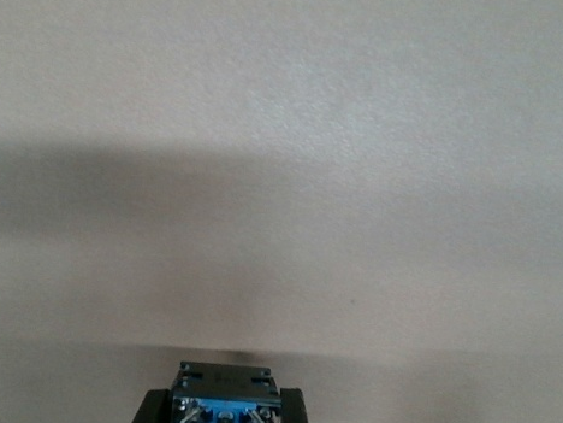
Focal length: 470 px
Is the surface at 165,139 or is the surface at 509,306 the farther one from the camera?
A. the surface at 165,139
B. the surface at 509,306
B
How far from the surface at 230,374 is the surface at 94,7?
A. 13 cm
B. 6 cm
A
Of the two, the surface at 94,7 and the surface at 546,244, which is closest to the camera?
A. the surface at 94,7
B. the surface at 546,244
A
Between the surface at 230,374 and the surface at 432,398, what's closest to the camera?
A. the surface at 230,374
B. the surface at 432,398
A
